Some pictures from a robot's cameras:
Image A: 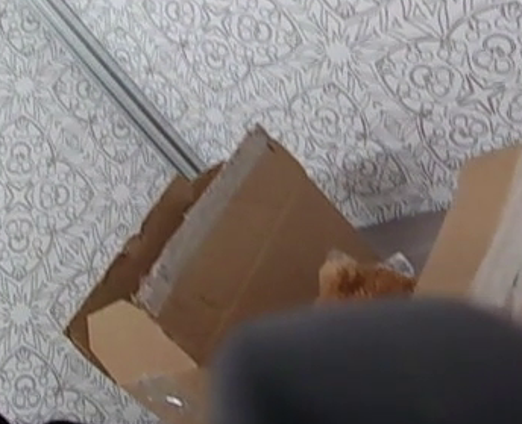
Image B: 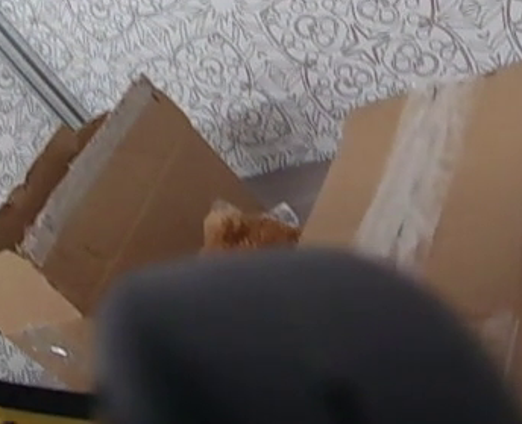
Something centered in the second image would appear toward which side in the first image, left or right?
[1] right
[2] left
1
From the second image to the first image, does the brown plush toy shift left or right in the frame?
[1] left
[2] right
2
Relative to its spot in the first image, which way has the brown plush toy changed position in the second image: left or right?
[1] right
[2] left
2
